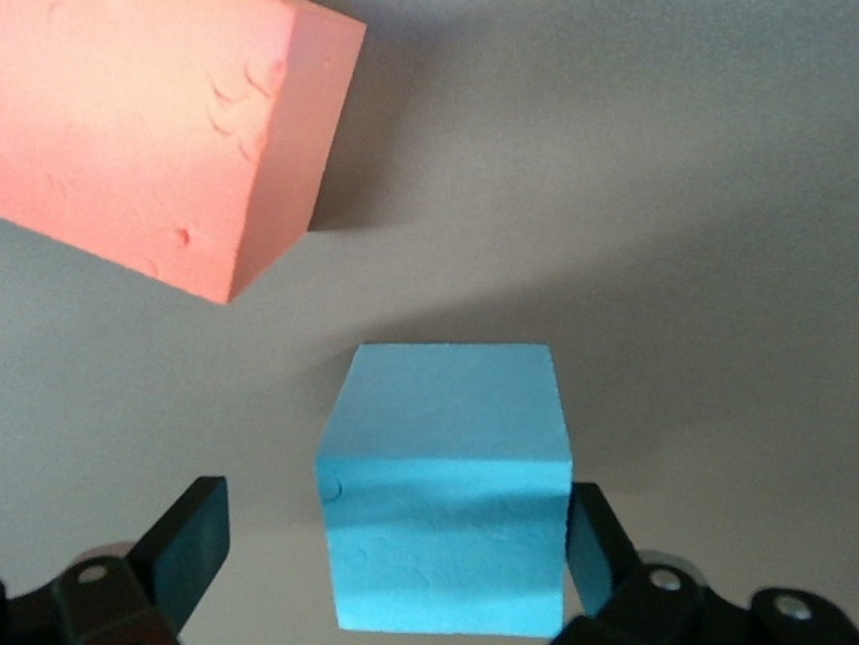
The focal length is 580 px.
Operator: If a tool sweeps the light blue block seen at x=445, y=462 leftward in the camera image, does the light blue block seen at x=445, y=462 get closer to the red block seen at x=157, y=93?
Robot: Yes
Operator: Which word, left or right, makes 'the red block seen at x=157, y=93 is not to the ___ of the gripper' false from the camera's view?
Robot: Left
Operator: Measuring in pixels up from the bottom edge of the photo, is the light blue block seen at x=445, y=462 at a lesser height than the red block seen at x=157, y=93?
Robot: Yes
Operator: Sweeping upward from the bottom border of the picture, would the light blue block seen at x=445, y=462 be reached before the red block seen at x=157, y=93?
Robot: Yes
